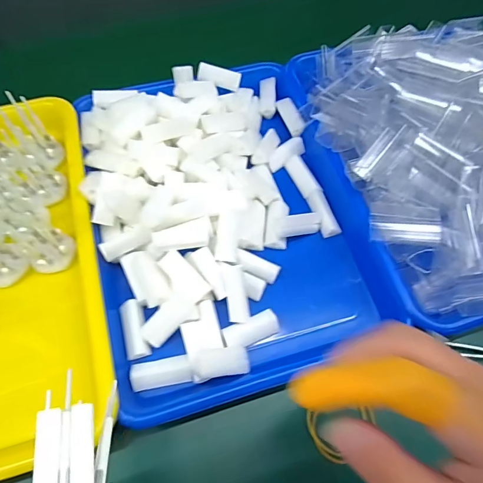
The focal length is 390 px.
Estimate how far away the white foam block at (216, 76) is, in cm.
42.3
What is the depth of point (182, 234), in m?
0.322
